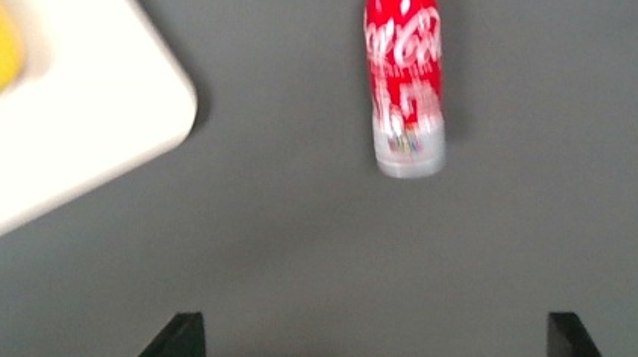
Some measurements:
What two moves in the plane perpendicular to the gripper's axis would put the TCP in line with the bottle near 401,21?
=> Go 0.6 centimetres right and 9.0 centimetres up.
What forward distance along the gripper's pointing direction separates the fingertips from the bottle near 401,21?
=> 23.2 centimetres along the approach axis.
